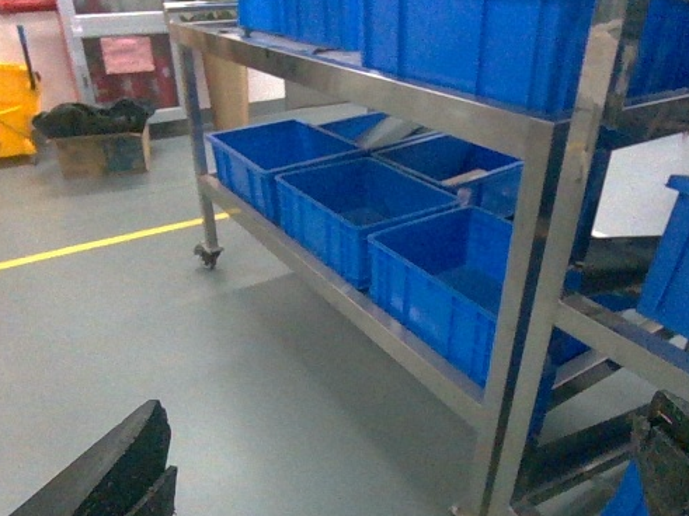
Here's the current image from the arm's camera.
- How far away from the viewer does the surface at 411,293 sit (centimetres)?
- About 114 cm from the camera.
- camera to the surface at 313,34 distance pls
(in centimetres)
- The camera is 145 cm from the surface at 313,34.
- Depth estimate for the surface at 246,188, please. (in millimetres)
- Around 1771 mm.
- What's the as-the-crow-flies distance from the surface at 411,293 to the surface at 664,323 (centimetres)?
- 53 cm
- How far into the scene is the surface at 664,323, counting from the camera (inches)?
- Depth: 26 in.
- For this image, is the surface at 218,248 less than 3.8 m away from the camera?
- Yes
